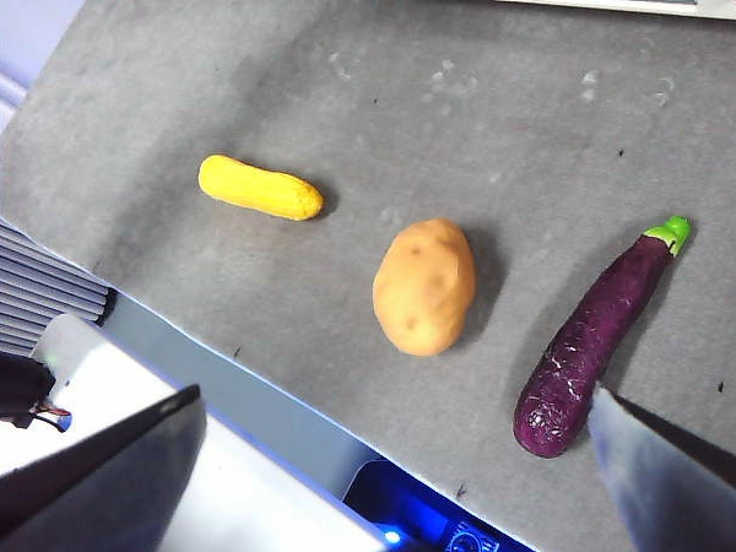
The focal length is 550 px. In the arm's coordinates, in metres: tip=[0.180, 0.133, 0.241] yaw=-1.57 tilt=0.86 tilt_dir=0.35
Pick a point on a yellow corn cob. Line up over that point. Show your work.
Yellow corn cob: pixel (274, 193)
Going straight down, the gripper lands at: (542, 485)
Error right in the picture ≈ -0.190 m
Error up in the picture ≈ 0.230 m
Picture right, in the arm's axes = (cos(yaw), sin(yaw)) = (cos(-1.57), sin(-1.57)) = (0.001, -1.000)
Picture up, in the arm's axes = (-sin(yaw), cos(yaw)) = (1.000, 0.001)
Move = error right × picture right + error up × picture up = -0.190 × (0.001, -1.000) + 0.230 × (1.000, 0.001) = (0.230, 0.190) m
New position = tip + move = (0.180, 0.133) + (0.230, 0.190) = (0.410, 0.323) m
Distance to move = √(0.230² + 0.190²) = 0.298 m
Already lined up (within 0.02 m)? 0.298 ≥ 0.02, so no
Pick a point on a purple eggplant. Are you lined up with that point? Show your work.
Purple eggplant: pixel (555, 401)
Going straight down, the gripper lands at: (542, 485)
Error right in the picture ≈ 0.016 m
Error up in the picture ≈ 0.040 m
Picture right, in the arm's axes = (cos(yaw), sin(yaw)) = (cos(-1.57), sin(-1.57)) = (0.001, -1.000)
Picture up, in the arm's axes = (-sin(yaw), cos(yaw)) = (1.000, 0.001)
Move = error right × picture right + error up × picture up = 0.016 × (0.001, -1.000) + 0.040 × (1.000, 0.001) = (0.040, -0.016) m
New position = tip + move = (0.180, 0.133) + (0.040, -0.016) = (0.220, 0.117) m
Distance to move = √(0.040² + (-0.016)²) = 0.043 m
Lined up (within 0.02 m)? 0.043 ≥ 0.02, so no
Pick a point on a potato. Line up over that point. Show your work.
Potato: pixel (423, 282)
Going straight down, the gripper lands at: (542, 485)
Error right in the picture ≈ -0.052 m
Error up in the picture ≈ 0.115 m
Picture right, in the arm's axes = (cos(yaw), sin(yaw)) = (cos(-1.57), sin(-1.57)) = (0.001, -1.000)
Picture up, in the arm's axes = (-sin(yaw), cos(yaw)) = (1.000, 0.001)
Move = error right × picture right + error up × picture up = -0.052 × (0.001, -1.000) + 0.115 × (1.000, 0.001) = (0.115, 0.052) m
New position = tip + move = (0.180, 0.133) + (0.115, 0.052) = (0.295, 0.185) m
Distance to move = √(0.115² + 0.052²) = 0.126 m
Already lined up (within 0.02 m)? 0.126 ≥ 0.02, so no
